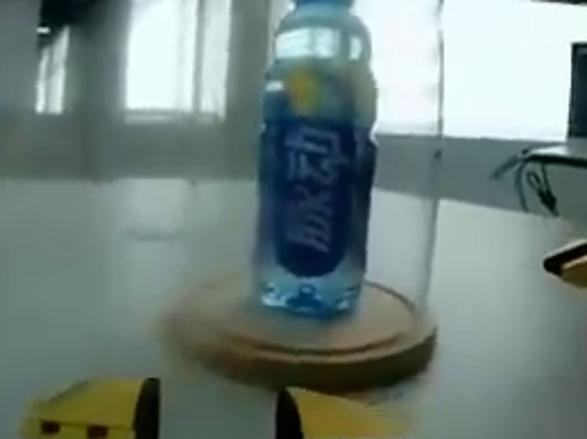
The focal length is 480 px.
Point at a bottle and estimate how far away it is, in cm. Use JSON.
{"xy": [320, 96], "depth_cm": 25.8}
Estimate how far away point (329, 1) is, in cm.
26.1
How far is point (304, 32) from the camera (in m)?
0.263
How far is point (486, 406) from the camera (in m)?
0.186
